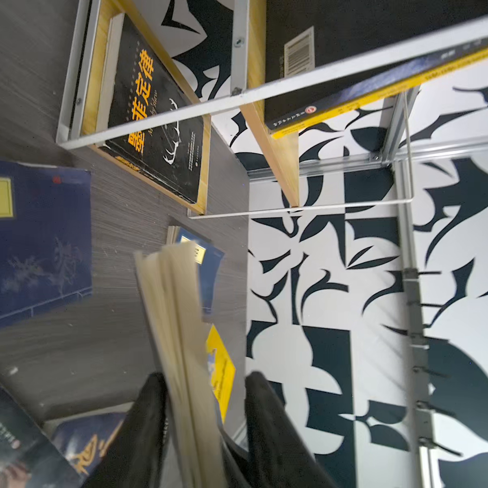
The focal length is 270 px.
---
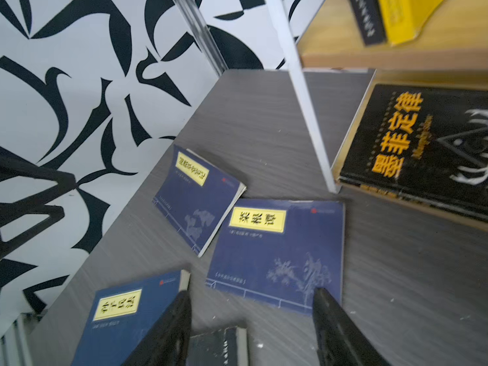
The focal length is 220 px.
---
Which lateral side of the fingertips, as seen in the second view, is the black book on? right
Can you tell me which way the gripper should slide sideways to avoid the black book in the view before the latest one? right
